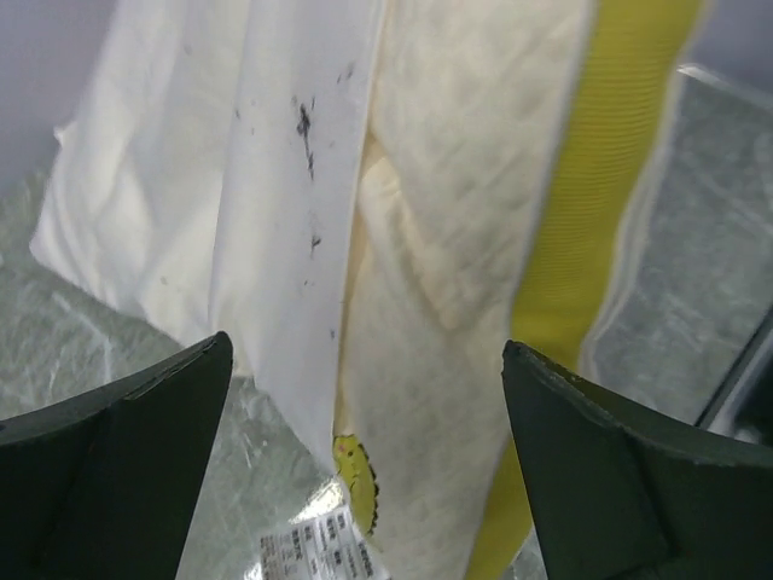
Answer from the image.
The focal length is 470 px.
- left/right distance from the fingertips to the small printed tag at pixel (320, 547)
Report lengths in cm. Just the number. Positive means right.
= -4.4
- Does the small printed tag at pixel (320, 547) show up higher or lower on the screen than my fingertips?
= lower
